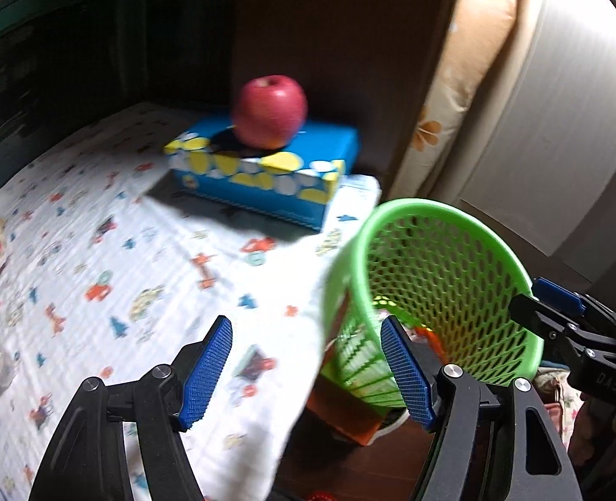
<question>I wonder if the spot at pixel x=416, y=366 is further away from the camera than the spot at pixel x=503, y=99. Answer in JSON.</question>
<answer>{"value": false}</answer>
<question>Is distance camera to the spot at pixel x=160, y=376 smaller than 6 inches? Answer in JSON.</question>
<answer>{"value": true}</answer>
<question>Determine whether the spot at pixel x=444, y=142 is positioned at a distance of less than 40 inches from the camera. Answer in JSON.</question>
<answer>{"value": true}</answer>
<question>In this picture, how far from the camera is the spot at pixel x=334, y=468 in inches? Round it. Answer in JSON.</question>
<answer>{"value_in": 22}</answer>
